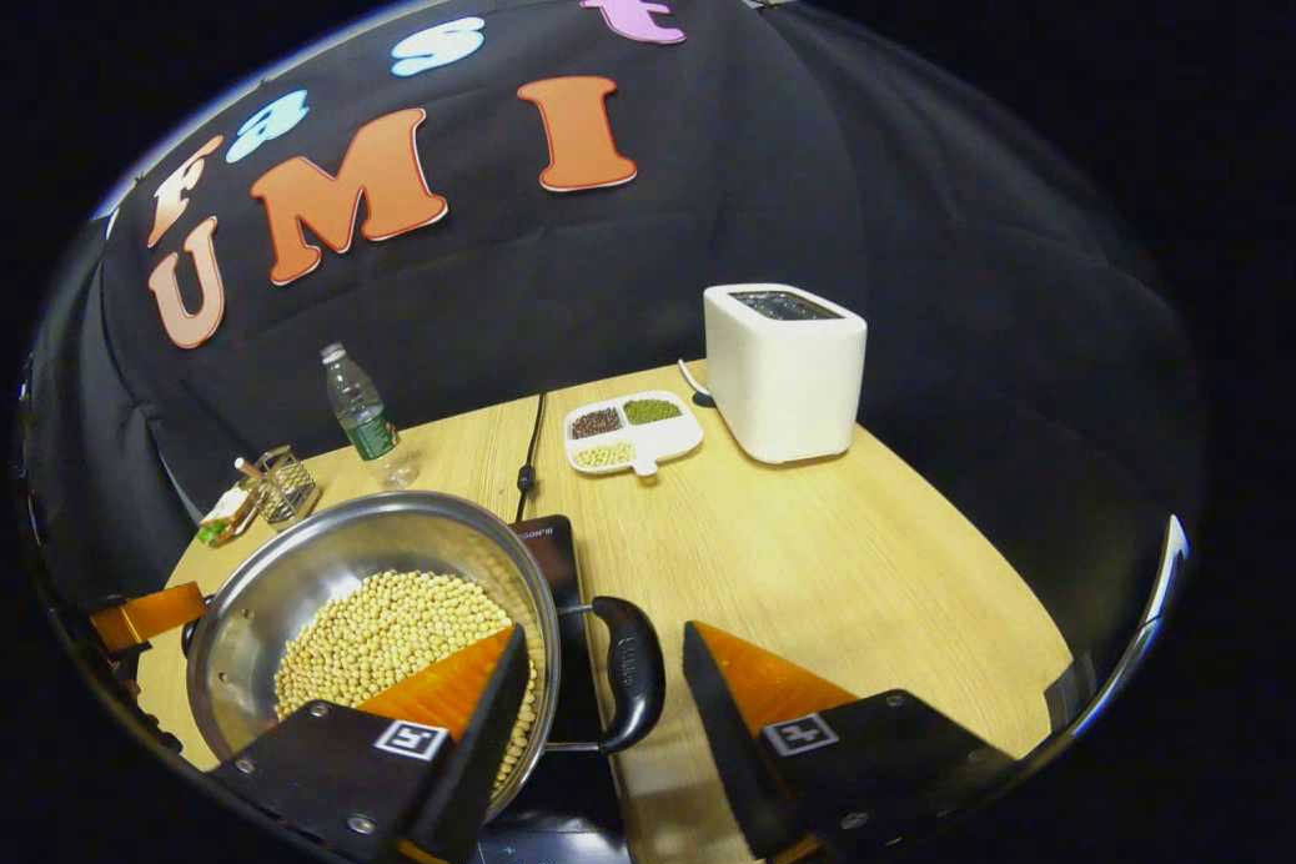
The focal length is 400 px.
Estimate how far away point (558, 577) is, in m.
0.256
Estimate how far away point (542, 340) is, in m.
0.664
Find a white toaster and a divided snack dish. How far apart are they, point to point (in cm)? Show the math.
White toaster: at (782, 335), depth ≈ 27.5 cm
Divided snack dish: at (666, 438), depth ≈ 43.0 cm
Gap across the image ≈ 11.0 cm
Depth gap = 43.0 - 27.5 = 15.5 cm
Total distance = sqrt(gap across the image^2 + depth gap^2) = sqrt(11.0^2 + 15.5^2) = 19.0 cm
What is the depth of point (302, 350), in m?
0.586
